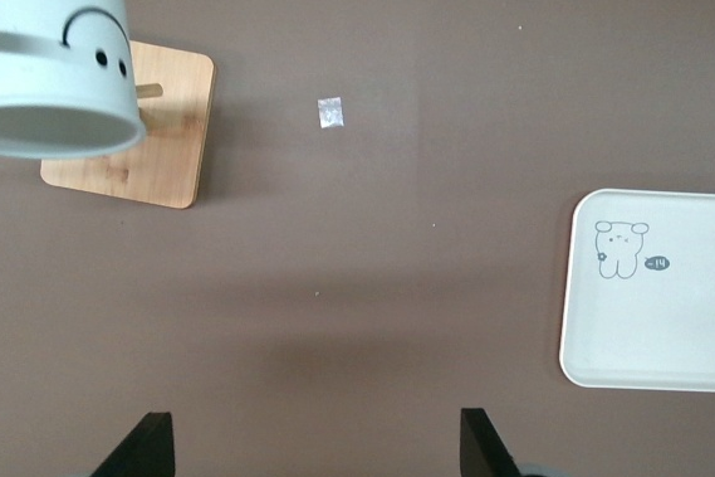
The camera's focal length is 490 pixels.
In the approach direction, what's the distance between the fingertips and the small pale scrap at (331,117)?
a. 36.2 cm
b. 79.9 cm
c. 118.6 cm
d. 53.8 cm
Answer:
a.
